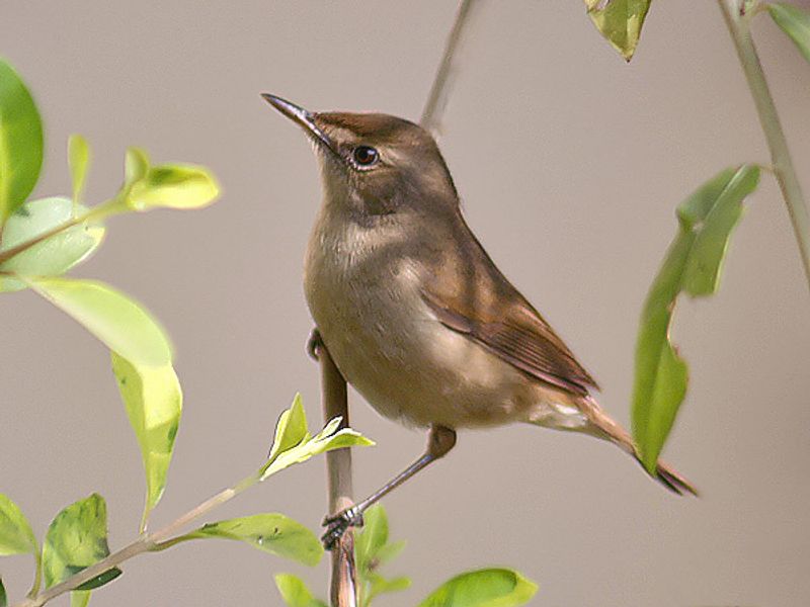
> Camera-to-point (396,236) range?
roughly 40.5 cm
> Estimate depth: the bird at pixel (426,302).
roughly 39.8 cm
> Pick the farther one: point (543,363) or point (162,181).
point (543,363)
